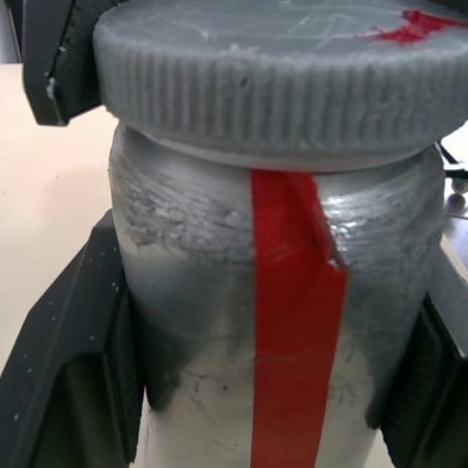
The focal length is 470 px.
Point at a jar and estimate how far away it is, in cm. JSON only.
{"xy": [293, 303], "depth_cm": 5.6}
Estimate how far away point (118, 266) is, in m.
0.07
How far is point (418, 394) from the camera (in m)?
0.06
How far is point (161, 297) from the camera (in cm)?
6.1
